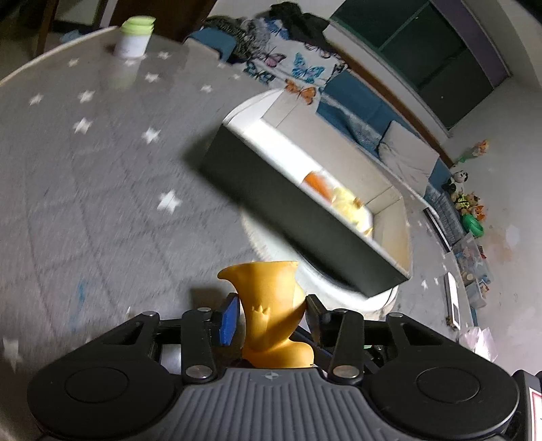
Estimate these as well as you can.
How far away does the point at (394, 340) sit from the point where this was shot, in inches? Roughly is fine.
Maybe 3 in.
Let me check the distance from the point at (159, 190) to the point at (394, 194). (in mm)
Straight line: 366 mm.
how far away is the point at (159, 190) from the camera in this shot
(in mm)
225 mm, roughly.
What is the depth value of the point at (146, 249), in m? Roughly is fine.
0.19 m from the camera.
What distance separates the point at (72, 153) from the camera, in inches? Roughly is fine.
Maybe 7 in.
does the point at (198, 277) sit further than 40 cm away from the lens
No.
